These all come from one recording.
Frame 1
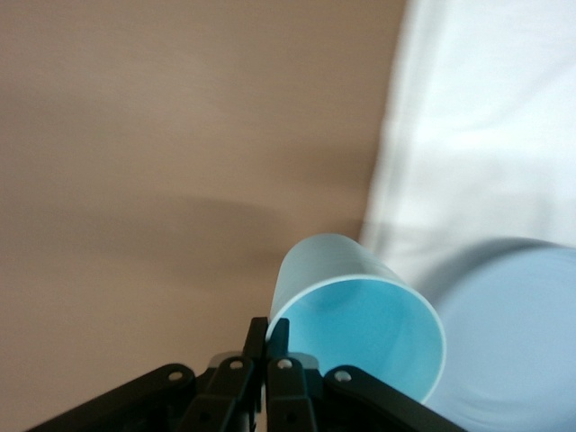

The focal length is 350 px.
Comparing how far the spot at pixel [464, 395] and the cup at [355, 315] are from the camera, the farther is the spot at pixel [464, 395].
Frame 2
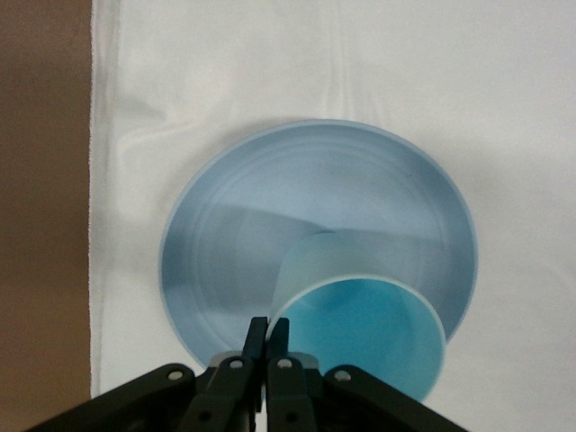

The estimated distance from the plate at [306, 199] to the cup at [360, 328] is 84 millimetres.
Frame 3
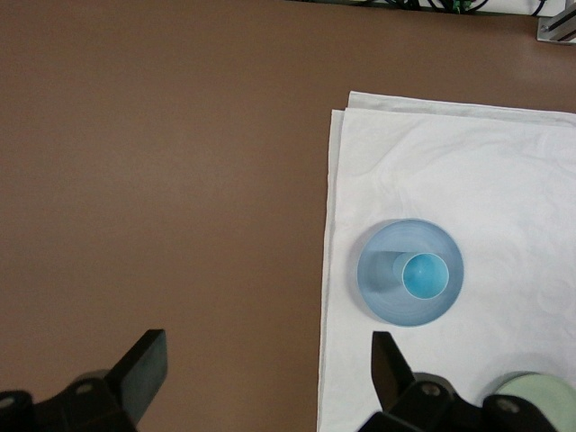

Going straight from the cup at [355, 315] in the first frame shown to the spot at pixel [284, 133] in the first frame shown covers 138 millimetres.
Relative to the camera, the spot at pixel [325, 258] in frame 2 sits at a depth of 170 millimetres.
